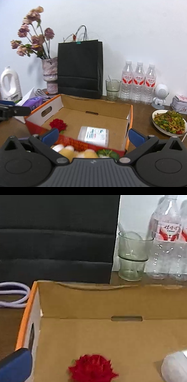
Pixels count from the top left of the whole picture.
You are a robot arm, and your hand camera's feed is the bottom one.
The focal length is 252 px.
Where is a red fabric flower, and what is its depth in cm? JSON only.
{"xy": [93, 372], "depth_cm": 31.3}
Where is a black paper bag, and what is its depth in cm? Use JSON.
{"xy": [60, 211], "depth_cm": 48.2}
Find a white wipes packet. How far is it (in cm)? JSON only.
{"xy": [181, 367], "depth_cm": 30.6}
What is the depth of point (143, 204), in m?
0.612
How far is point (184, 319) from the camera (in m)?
0.489
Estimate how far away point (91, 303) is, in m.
0.441
